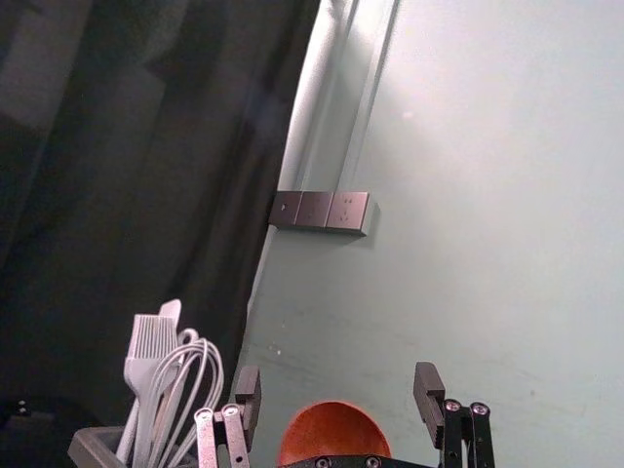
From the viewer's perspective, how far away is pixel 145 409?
25.1 cm

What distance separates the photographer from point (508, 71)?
0.75 metres

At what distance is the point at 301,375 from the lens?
0.80 metres

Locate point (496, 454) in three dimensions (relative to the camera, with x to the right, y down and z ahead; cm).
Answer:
(28.3, 33.6, 58.1)

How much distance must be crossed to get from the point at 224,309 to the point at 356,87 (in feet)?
2.05

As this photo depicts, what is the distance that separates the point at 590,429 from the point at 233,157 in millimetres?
830

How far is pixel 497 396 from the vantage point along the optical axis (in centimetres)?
60.2

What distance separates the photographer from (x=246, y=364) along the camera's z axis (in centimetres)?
88.7

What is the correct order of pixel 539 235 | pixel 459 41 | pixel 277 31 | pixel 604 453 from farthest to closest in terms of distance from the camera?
pixel 277 31
pixel 459 41
pixel 539 235
pixel 604 453

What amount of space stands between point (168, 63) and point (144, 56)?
5.0 cm

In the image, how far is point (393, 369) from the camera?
0.70 metres

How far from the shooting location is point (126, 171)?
2.518ft

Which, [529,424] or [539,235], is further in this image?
[539,235]

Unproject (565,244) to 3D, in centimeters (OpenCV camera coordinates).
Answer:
(40.9, 1.5, 61.3)

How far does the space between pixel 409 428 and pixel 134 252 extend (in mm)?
621

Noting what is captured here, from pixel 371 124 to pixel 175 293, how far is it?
58.5 cm

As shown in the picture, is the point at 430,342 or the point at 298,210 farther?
the point at 298,210

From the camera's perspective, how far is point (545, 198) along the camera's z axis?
64.8 cm

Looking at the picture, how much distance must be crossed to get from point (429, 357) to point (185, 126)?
0.69 meters

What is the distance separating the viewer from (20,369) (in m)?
0.66

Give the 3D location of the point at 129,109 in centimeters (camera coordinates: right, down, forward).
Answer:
(-36.6, -25.2, 76.6)

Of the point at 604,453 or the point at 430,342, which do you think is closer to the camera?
the point at 604,453

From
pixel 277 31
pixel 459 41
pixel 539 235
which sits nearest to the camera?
pixel 539 235
